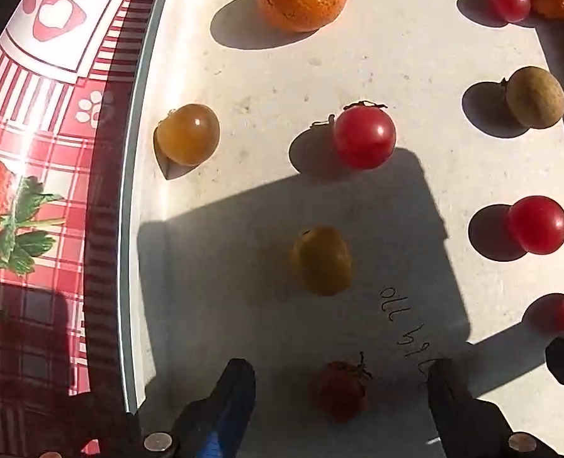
Range to the spot at [198, 48]? Report lengths in cm. ~15.9 cm
Compute the depth of the spot at [124, 251] in camera coordinates. Report lengths in cm. ~11.4 cm
Ranking the spot at [109, 175] and the spot at [306, 268] by distance from the camera, which comes out farther? the spot at [109, 175]
Depth reading at the spot at [362, 188]? Report lengths in cm. ~14.1 cm
